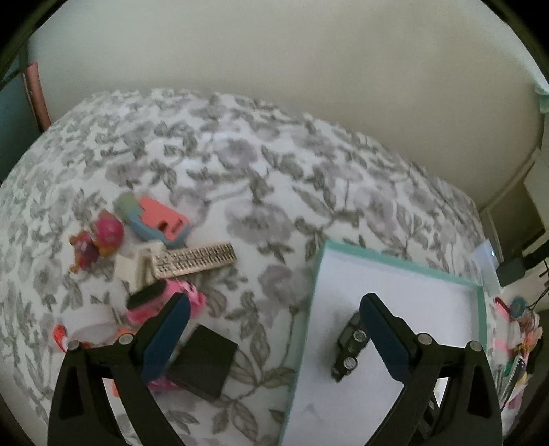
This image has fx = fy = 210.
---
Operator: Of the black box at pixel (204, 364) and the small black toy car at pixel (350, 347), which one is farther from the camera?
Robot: The small black toy car
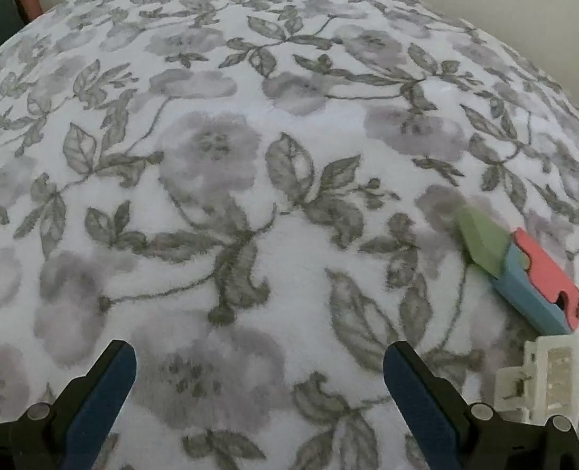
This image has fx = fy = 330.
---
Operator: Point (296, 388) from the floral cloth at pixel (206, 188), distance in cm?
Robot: 11.3 cm
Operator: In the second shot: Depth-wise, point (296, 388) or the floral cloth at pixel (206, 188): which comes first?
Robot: Point (296, 388)
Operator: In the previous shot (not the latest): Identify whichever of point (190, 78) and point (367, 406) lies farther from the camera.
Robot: Point (190, 78)
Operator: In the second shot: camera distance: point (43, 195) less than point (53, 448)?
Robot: No
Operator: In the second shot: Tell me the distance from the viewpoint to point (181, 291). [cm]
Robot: 14.7 cm
